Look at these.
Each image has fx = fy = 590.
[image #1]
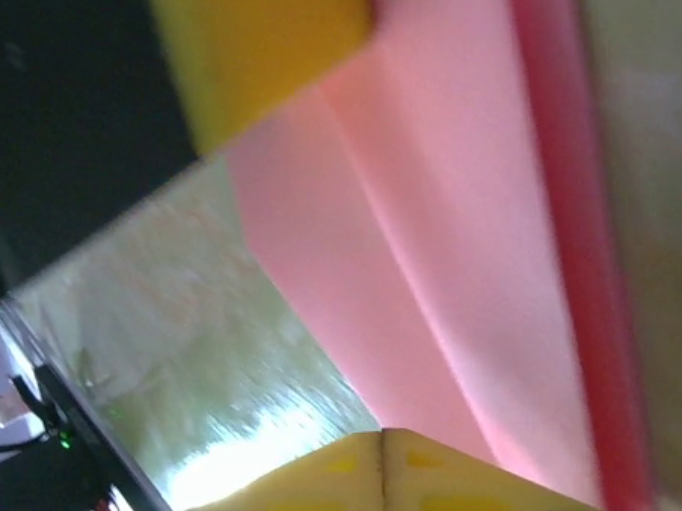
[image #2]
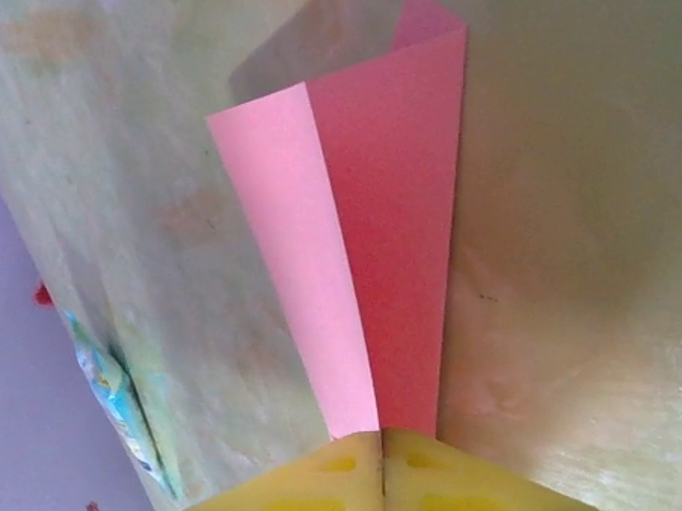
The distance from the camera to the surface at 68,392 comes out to 69.5 cm.
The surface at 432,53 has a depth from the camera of 10.0 cm.
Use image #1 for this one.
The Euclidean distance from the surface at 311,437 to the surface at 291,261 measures 5.6 cm.
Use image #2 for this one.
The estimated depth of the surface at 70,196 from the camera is 37.1 cm.
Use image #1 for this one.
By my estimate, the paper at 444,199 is 10.0 cm from the camera.
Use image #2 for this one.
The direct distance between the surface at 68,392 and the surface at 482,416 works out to 66.8 cm.
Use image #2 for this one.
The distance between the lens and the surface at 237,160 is 17.5 cm.
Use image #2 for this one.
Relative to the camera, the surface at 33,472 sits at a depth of 67.1 cm.
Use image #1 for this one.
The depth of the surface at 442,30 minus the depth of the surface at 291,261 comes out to -5.7 cm.
